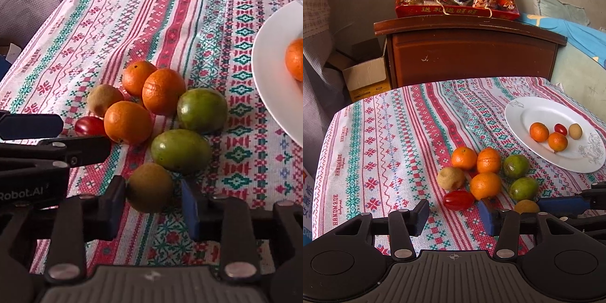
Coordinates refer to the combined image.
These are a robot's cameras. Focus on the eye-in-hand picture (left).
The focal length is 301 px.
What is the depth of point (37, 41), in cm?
36.4
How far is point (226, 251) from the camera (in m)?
0.065
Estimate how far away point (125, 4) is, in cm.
35.9
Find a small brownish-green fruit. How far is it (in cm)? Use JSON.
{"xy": [150, 191], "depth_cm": 14.0}
